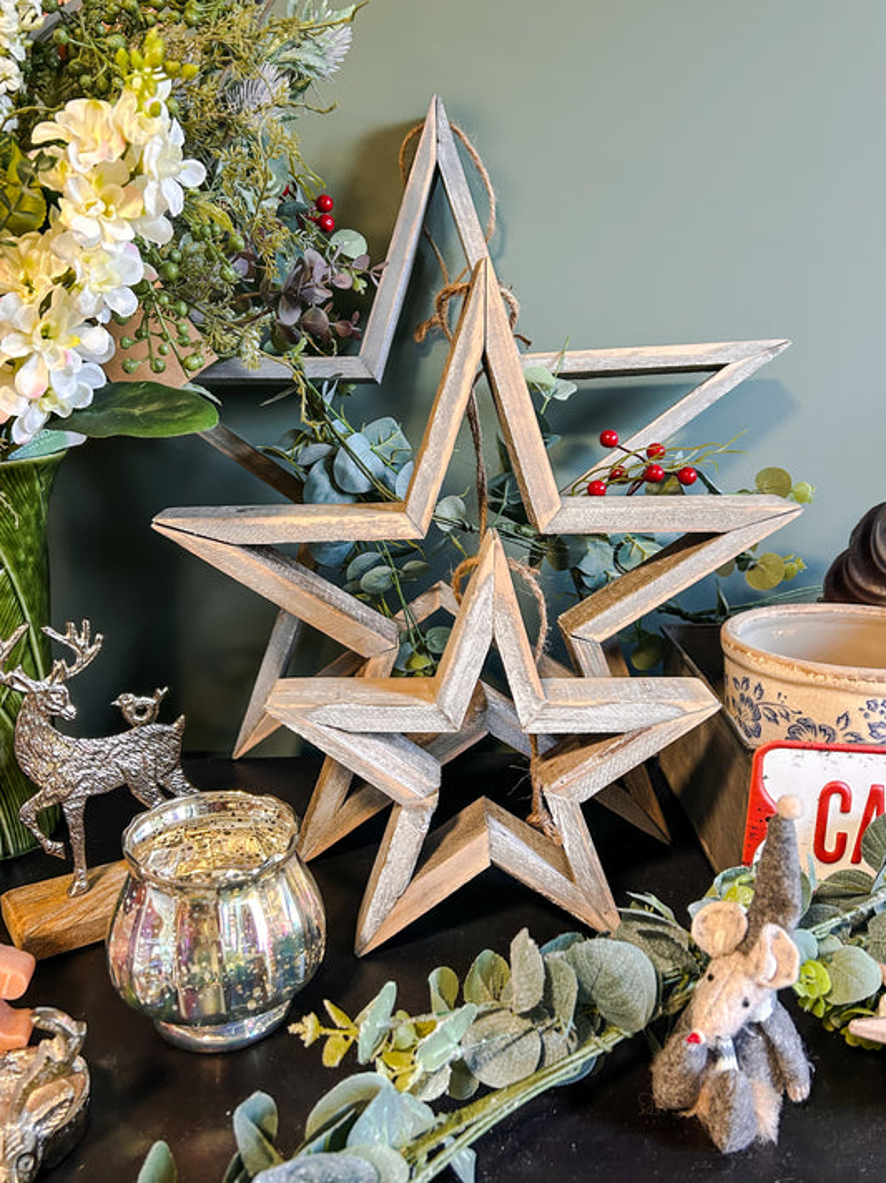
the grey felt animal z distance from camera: 53.8 cm
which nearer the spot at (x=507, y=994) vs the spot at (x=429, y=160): The spot at (x=507, y=994)
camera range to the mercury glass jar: 57.9 cm
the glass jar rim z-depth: 64.5 cm
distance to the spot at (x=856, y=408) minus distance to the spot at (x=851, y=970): 26.0 cm
